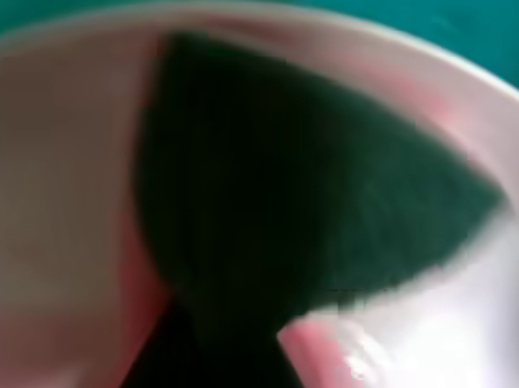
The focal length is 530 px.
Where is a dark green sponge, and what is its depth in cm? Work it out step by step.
Position in the image: (308, 199)
Endpoints: (134, 164), (431, 265)
Size in pixels = √((431 − 134)² + (265 − 164)²) = 314 px
Real size ≈ 6.4 cm
Depth = focal length × real size ÷ size in pixels = 530 × 6.4 ÷ 314 = 10.8 cm
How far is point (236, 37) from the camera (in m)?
0.098
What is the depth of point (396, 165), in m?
0.103
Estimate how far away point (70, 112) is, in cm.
9.6
